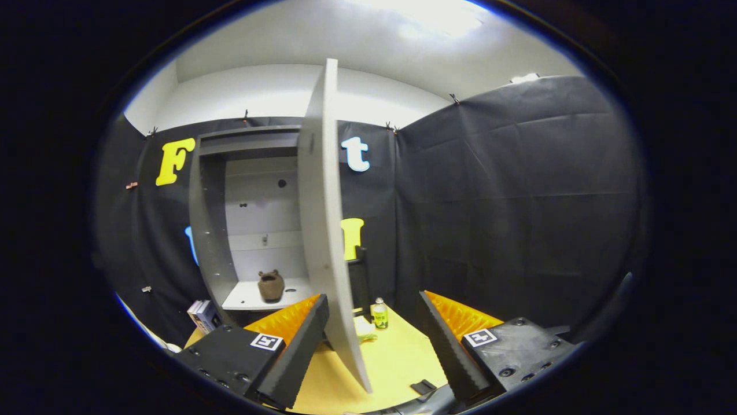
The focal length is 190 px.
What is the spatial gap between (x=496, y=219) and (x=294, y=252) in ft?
3.072

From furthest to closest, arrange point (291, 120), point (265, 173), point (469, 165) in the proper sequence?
point (291, 120), point (469, 165), point (265, 173)

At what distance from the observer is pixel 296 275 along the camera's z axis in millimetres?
736

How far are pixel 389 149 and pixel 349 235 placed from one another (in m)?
0.827

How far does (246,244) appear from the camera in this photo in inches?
25.98

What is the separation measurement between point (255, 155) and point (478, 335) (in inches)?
31.55

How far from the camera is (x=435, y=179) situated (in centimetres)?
111.2

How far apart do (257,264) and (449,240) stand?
990mm

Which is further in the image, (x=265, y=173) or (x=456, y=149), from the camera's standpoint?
(x=456, y=149)

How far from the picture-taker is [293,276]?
728mm

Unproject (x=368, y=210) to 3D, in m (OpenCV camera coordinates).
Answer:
(-0.002, 0.027, 1.285)

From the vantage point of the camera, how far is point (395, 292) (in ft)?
4.319

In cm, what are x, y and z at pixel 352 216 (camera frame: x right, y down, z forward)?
(-10.7, 6.4, 122.6)

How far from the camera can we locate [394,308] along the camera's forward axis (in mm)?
1314

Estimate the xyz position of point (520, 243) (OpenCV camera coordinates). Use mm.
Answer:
(673, 177, 629)

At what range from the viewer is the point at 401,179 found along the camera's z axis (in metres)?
1.396

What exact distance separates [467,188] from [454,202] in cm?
12.1

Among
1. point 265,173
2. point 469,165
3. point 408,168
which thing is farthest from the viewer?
point 408,168

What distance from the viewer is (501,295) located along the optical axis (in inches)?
25.72

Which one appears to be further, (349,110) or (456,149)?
(349,110)

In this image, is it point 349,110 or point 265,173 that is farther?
point 349,110

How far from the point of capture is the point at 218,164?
55.2cm

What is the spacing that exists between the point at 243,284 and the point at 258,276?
0.085 meters
